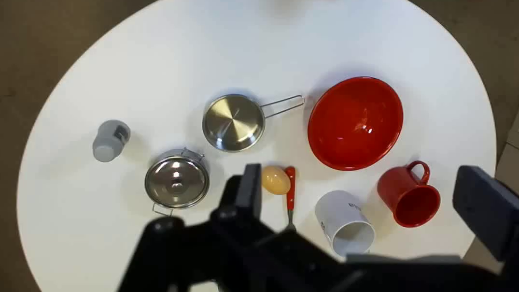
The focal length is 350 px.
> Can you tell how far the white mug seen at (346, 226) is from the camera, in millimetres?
About 672 millimetres.
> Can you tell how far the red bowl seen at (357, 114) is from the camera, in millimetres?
About 618 millimetres.
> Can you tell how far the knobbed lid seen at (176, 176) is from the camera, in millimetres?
About 564 millimetres.
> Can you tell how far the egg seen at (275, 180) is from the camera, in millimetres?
About 601 millimetres.
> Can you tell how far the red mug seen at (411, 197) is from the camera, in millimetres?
About 678 millimetres.
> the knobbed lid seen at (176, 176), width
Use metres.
About 0.097 metres.
